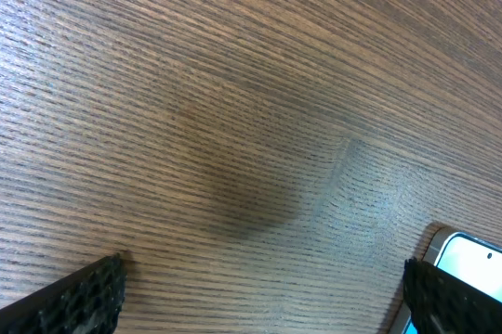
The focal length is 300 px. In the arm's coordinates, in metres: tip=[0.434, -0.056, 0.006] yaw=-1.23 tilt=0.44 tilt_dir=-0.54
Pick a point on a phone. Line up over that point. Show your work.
Phone: at (488, 267)
Going straight down, the gripper lands at: (248, 246)
Offset right in the image ≈ 0.132 m
Offset up in the image ≈ -0.030 m
Image right, in the arm's axes = (cos(yaw), sin(yaw)) = (cos(-1.23), sin(-1.23)) = (0.334, -0.942)
Image up, in the arm's axes = (-sin(yaw), cos(yaw)) = (0.942, 0.334)
Move = offset right * image right + offset up * image up = 0.132 * (0.334, -0.942) + (-0.030) * (0.942, 0.334) = (0.016, -0.134) m
New position = tip + move = (0.434, -0.056) + (0.016, -0.134) = (0.450, -0.190) m
Distance to move = sqrt(0.016^2 + (-0.134)^2) = 0.135 m
Lined up before the move (within 0.02 m)? 0.135 >= 0.02, so no
